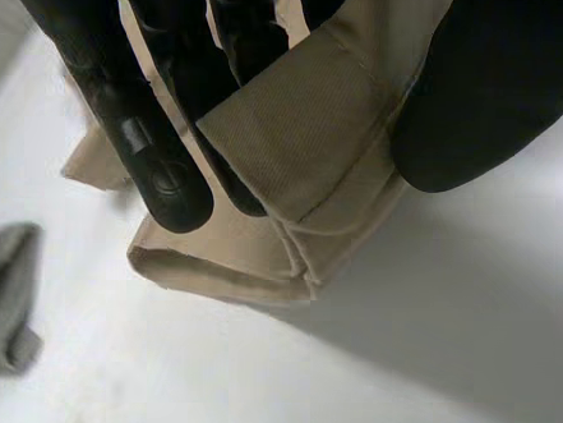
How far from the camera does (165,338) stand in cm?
29.8

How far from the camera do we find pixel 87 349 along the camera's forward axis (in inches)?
13.40

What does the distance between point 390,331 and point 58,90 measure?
531 mm

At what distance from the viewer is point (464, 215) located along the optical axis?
0.710ft

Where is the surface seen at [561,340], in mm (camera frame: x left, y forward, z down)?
(-102, 175, 47)

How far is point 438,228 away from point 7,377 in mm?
338

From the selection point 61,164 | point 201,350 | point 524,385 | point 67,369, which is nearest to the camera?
point 524,385

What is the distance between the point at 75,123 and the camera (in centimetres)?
52.1

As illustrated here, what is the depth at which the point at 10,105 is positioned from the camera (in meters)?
0.72

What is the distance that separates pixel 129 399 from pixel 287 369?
0.372 feet

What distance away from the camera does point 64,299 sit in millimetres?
386

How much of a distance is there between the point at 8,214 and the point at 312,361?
0.43 meters

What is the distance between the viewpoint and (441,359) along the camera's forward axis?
0.645ft

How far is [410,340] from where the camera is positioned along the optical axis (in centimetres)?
20.7

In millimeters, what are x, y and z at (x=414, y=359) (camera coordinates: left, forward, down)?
(-55, 203, 61)

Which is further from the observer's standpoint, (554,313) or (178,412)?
(178,412)

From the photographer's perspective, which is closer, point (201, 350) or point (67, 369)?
point (201, 350)
